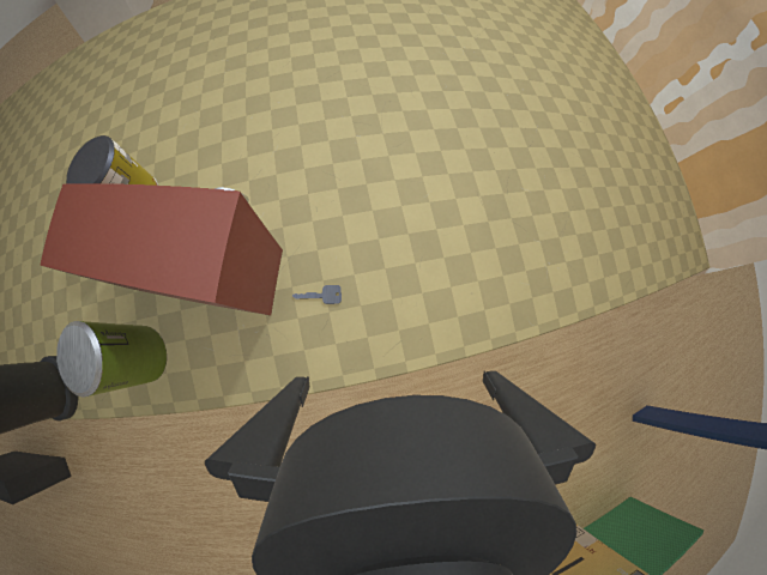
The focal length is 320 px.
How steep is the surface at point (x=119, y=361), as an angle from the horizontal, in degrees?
around 90 deg
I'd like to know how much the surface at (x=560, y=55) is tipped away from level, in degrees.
around 0 deg
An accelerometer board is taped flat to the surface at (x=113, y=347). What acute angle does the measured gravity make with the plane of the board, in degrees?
around 0 deg
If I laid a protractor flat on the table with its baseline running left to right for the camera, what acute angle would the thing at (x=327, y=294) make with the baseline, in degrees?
around 3 deg
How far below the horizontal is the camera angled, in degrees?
around 80 deg
